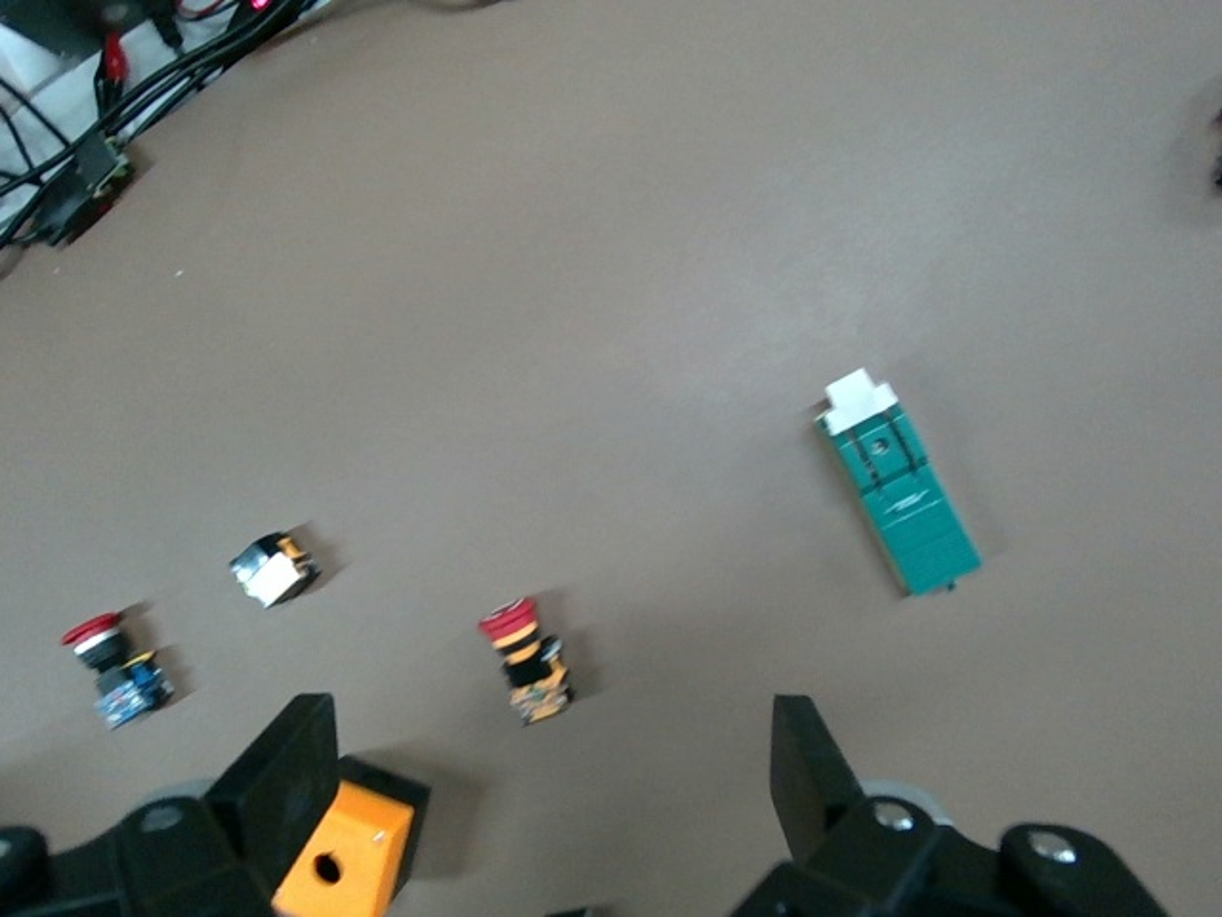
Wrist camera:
**Would you mind estimating how wide the dark-green load switch is?
[A] 4.3 cm
[B] 2.0 cm
[C] 9.3 cm**
[A]

**What length does the dark-green load switch have?
[A] 13.7 cm
[B] 6.6 cm**
[A]

**What's the distance to the dark-green load switch from the camera position?
[A] 26.4 cm
[B] 16.8 cm
[C] 65.2 cm
[D] 41.5 cm**
[D]

